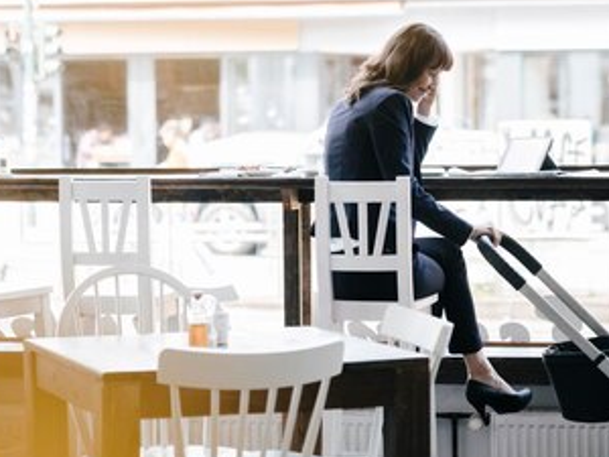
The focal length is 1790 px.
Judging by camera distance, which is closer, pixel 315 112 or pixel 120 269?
pixel 120 269

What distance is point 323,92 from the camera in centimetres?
670

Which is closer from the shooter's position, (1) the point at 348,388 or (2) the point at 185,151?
(1) the point at 348,388

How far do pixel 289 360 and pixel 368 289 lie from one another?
1.89 meters

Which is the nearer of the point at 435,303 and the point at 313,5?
the point at 435,303

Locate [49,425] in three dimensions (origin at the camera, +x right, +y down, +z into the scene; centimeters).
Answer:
(-62, 48, 438)

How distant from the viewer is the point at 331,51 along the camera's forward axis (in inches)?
264

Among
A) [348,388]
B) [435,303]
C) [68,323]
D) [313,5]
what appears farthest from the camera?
[313,5]

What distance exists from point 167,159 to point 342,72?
727 millimetres

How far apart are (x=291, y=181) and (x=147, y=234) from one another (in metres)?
0.51

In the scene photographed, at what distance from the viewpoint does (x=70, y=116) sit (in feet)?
22.4

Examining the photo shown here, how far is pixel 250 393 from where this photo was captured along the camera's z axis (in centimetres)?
397

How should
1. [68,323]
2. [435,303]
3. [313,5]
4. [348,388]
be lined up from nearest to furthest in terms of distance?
[348,388] → [68,323] → [435,303] → [313,5]

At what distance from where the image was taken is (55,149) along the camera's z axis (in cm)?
681

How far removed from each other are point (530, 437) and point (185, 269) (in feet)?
4.65

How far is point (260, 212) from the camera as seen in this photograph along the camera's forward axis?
6078 millimetres

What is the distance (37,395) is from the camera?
435 cm

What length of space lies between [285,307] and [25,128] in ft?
4.76

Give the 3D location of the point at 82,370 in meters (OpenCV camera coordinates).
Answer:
(-0.47, 0.30, 3.80)

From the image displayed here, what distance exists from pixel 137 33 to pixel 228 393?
3.06 m

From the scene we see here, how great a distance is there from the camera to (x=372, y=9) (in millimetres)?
6648

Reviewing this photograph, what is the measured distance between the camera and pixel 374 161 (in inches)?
215

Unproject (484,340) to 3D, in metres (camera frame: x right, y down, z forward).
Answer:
(0.61, 0.38, 6.07)
